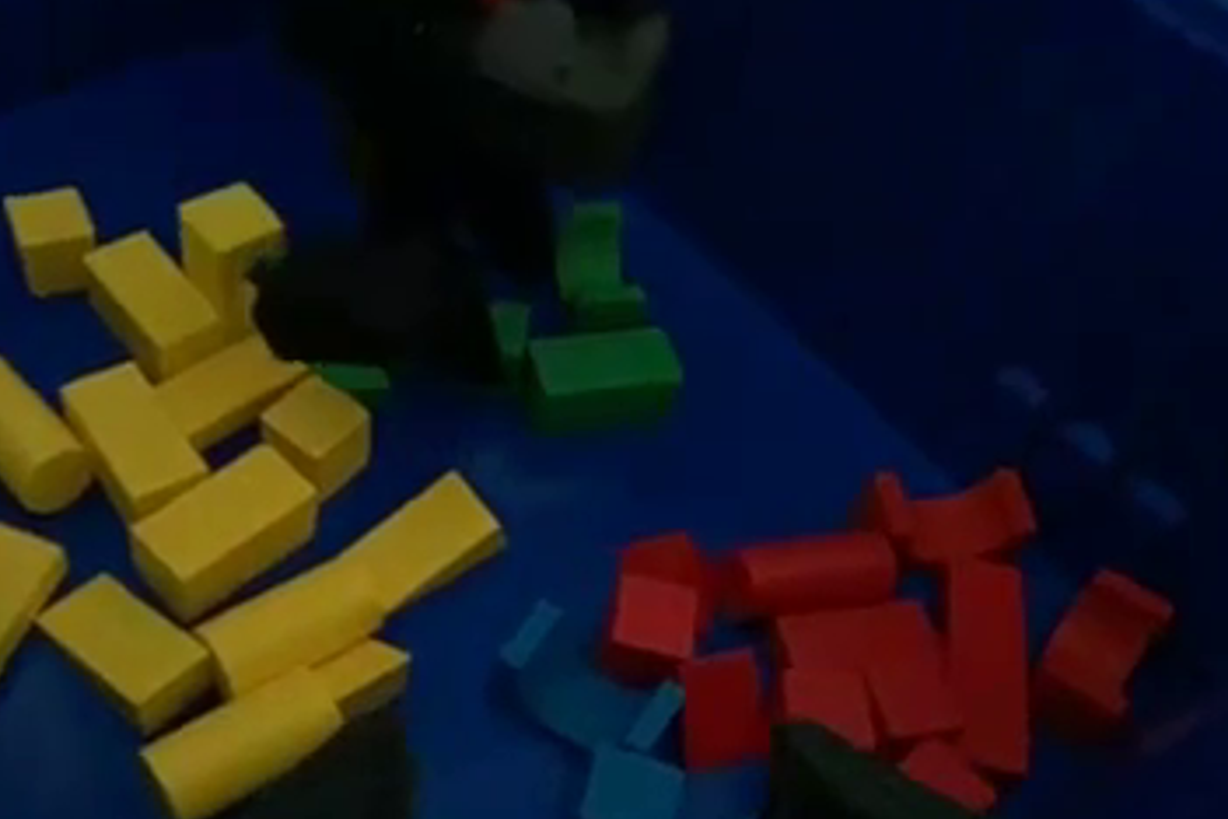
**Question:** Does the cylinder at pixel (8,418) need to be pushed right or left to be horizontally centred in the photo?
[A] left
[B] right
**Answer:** B

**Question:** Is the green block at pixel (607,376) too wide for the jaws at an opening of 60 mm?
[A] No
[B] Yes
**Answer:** A

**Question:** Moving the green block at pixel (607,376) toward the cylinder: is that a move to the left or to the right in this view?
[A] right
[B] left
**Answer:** B

